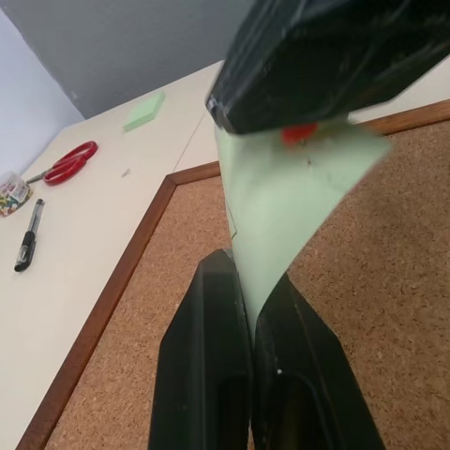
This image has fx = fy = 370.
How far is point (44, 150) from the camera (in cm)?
70.9
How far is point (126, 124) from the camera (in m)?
0.521
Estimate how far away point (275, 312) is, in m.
0.066
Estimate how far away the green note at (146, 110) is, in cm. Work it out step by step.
True size ≈ 7.2 cm
Edges: (123, 126), (163, 100)
Size in the image = √((163 − 123)² + (126 − 100)²) = 48 px
Depth = focal length × true size ÷ size in the image = 370 × 7.2 ÷ 48 = 55.5 cm
